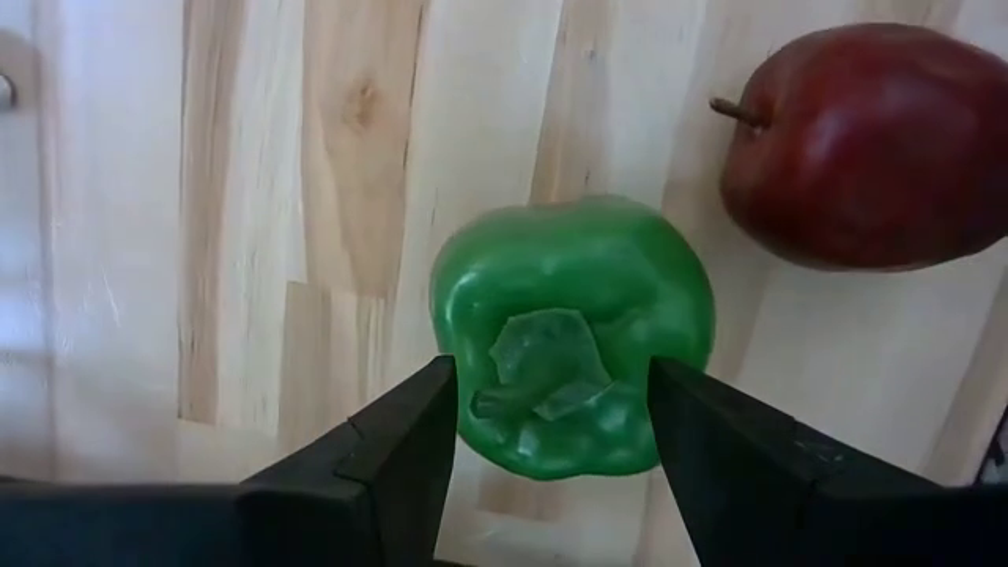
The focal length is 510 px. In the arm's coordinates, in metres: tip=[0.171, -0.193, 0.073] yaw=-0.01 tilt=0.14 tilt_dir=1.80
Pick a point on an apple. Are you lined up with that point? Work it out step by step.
Apple: at (867, 174)
Going straight down, the gripper lands at: (553, 363)
Error right in the picture ≈ 0.073 m
Error up in the picture ≈ 0.043 m
Picture right, in the arm's axes = (cos(yaw), sin(yaw)) = (cos(-0.01), sin(-0.01)) = (1.000, -0.010)
Picture up, in the arm's axes = (-sin(yaw), cos(yaw)) = (0.010, 1.000)
Move = error right · picture right + error up · picture up = 0.073 · (1.000, -0.010) + 0.043 · (0.010, 1.000) = (0.073, 0.042) m
New position = tip + move = (0.171, -0.193) + (0.073, 0.042) = (0.244, -0.151) m
Distance to move = √(0.073² + 0.042²) = 0.084 m
Lined up (within 0.02 m)? 0.084 ≥ 0.02, so no
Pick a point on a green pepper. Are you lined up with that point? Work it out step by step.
Green pepper: at (572, 296)
Going straight down, the gripper lands at: (553, 363)
Error right in the picture ≈ 0.004 m
Error up in the picture ≈ 0.015 m
Picture right, in the arm's axes = (cos(yaw), sin(yaw)) = (cos(-0.01), sin(-0.01)) = (1.000, -0.010)
Picture up, in the arm's axes = (-sin(yaw), cos(yaw)) = (0.010, 1.000)
Move = error right · picture right + error up · picture up = 0.004 · (1.000, -0.010) + 0.015 · (0.010, 1.000) = (0.004, 0.015) m
New position = tip + move = (0.171, -0.193) + (0.004, 0.015) = (0.175, -0.178) m
Distance to move = √(0.004² + 0.015²) = 0.016 m
Lined up (within 0.02 m)? 0.016 < 0.02, so yes
